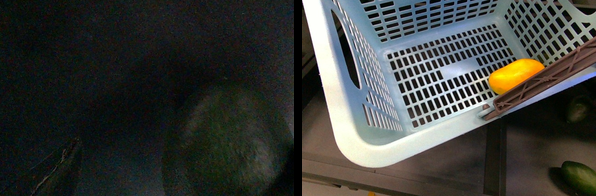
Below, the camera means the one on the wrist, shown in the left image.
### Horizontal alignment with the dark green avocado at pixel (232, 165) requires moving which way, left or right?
The answer is right.

